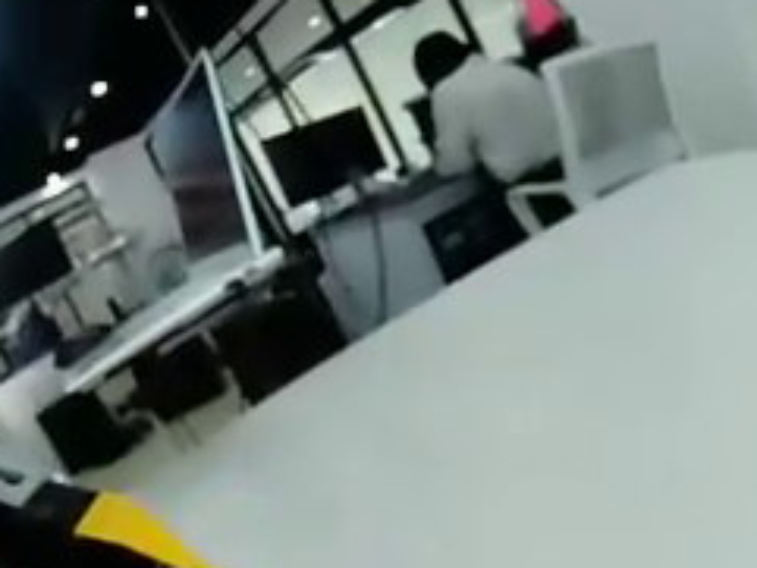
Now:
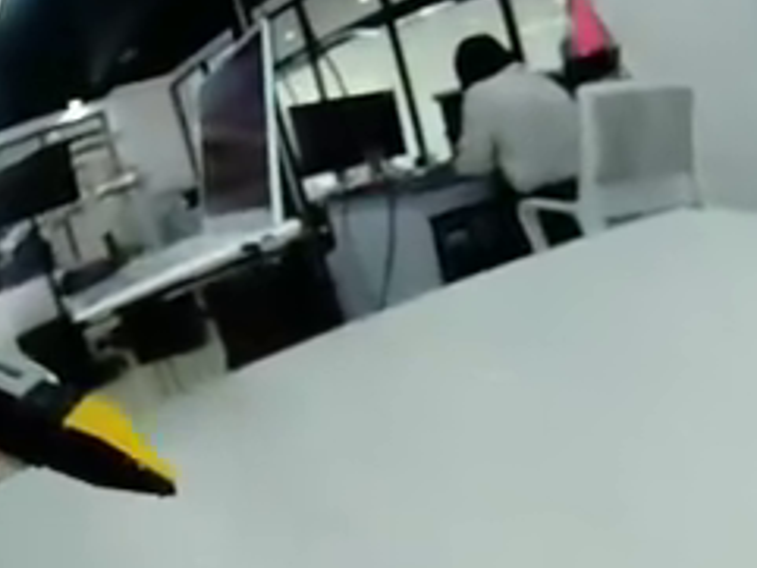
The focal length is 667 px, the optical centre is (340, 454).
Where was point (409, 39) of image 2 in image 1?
[368, 53]
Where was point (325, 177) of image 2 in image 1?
[309, 205]
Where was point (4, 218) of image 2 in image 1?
[3, 301]
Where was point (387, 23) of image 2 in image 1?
[343, 42]
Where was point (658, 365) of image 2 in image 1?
[682, 330]
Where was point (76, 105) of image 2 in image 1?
[55, 179]
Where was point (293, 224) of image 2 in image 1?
[275, 253]
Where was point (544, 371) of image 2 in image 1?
[563, 360]
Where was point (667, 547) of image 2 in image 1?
[733, 535]
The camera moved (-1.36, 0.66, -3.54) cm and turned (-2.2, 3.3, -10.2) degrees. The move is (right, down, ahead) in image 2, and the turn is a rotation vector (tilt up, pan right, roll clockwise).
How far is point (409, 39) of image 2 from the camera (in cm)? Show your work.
Same point in image 1: (368, 53)
Lens distortion: too large to triangulate
Estimated depth ≈ 347.4 cm
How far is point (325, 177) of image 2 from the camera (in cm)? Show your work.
Same point in image 1: (309, 205)
Lens distortion: too large to triangulate
Estimated depth ≈ 243.8 cm
